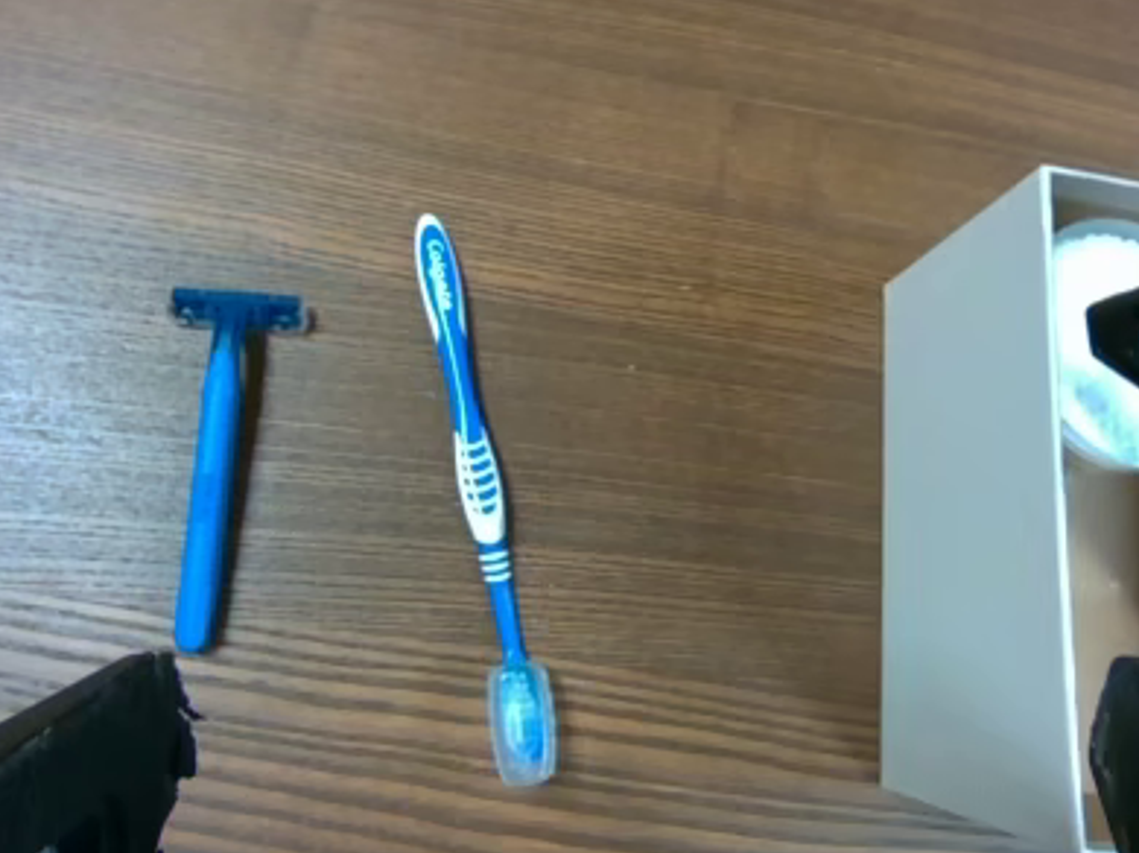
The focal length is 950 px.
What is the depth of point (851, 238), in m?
0.373
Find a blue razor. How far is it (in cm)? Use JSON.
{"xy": [243, 311], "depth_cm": 30.4}
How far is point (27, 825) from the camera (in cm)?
7.2
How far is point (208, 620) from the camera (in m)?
0.280
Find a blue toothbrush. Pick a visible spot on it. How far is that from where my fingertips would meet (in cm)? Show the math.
Where the fingertips would meet: at (633, 705), depth ≈ 9.5 cm
Blue toothbrush: at (521, 720), depth ≈ 28.1 cm
Forward = object depth − fingertip depth = 28.1 − 9.5 = 18.6 cm
Right of the fingertips ≈ -3.5 cm
Down from the fingertips ≈ 7.0 cm
Straight-line distance = √(forward² + right² + down²) = √(18.6² + (-3.5)² + 7.0²) = 20.2 cm
